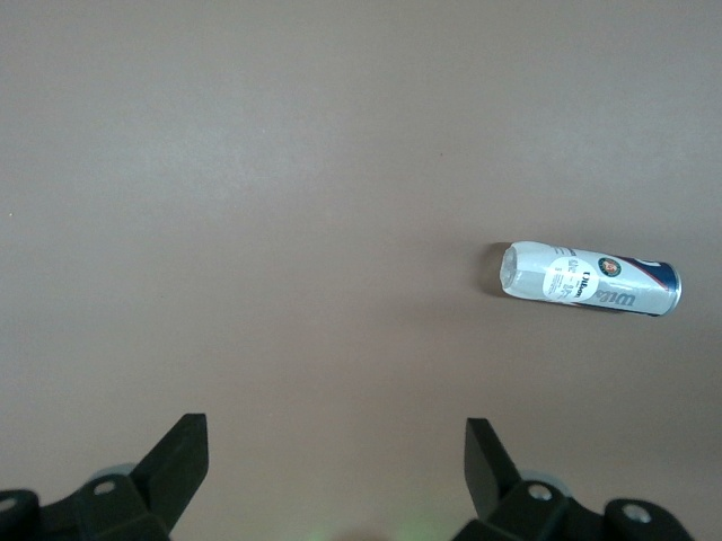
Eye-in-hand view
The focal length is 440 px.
Test: the can width greater than 3.7 centimetres? Reply YES or NO.
YES
Along whichever side is longest, how long is the can in cm? No need to be exact.
23 centimetres
Depth estimate for the can, please. Measure in cm. No need to be exact.
55 centimetres
